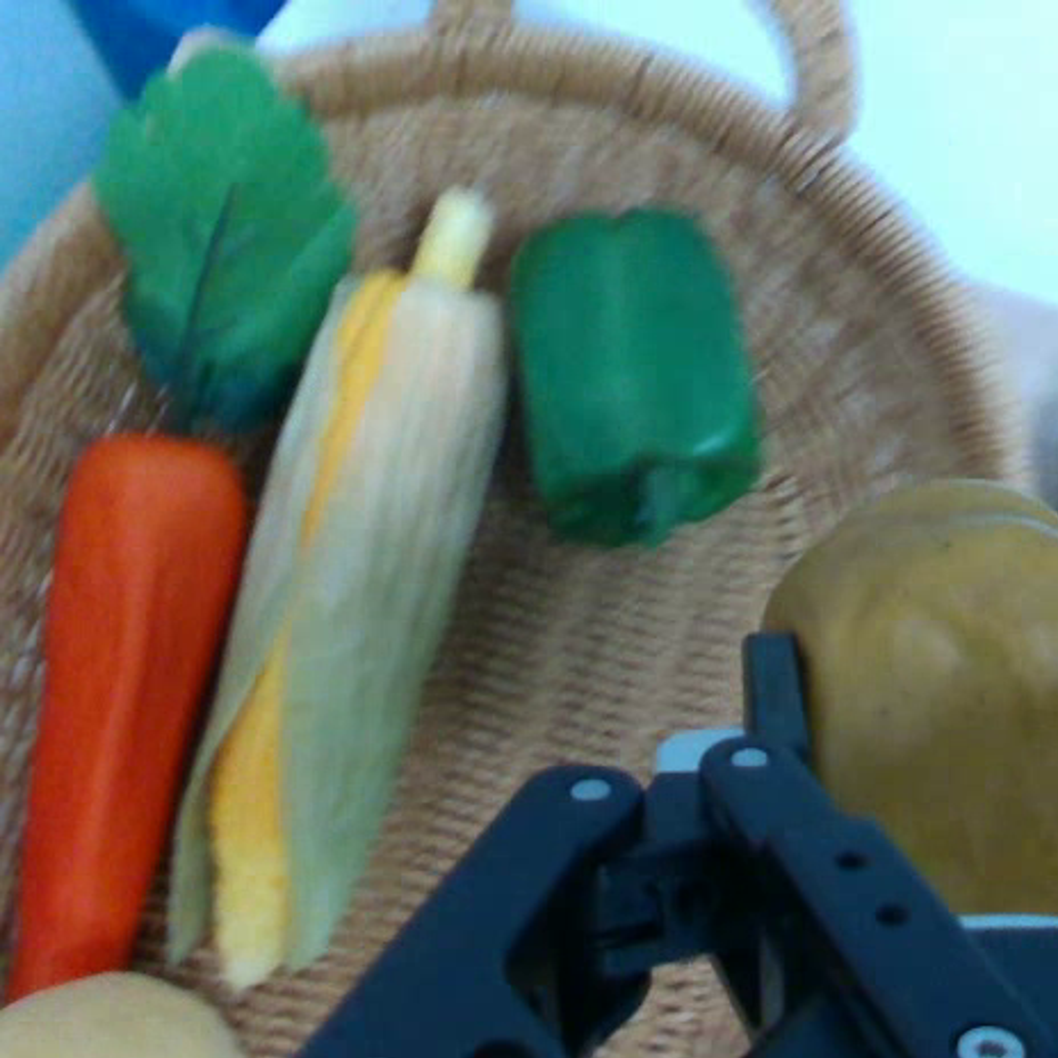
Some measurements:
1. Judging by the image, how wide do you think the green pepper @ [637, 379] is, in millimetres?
The green pepper @ [637, 379]: about 61 millimetres.
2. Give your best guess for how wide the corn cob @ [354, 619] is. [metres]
Looks like 0.052 metres.
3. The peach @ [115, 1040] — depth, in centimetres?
It's 31.2 centimetres away.
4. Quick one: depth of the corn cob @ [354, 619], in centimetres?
Approximately 34.6 centimetres.
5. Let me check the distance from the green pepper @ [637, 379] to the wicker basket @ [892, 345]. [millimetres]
Best guess: 79 millimetres.
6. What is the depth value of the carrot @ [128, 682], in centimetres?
Around 34.1 centimetres.
